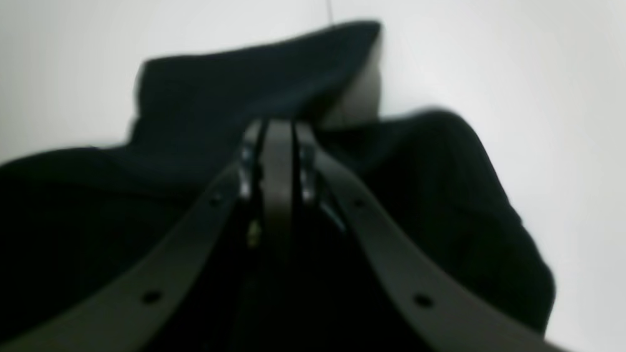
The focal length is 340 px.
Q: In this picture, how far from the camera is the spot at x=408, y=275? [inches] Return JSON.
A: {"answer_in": 2.5}
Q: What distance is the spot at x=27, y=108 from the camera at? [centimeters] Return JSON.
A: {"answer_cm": 31.8}
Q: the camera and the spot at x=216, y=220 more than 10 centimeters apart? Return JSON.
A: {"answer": false}
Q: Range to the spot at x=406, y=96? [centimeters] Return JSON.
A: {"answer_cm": 23.0}
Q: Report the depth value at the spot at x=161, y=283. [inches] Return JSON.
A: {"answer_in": 2.3}
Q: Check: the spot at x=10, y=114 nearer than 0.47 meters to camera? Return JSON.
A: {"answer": true}
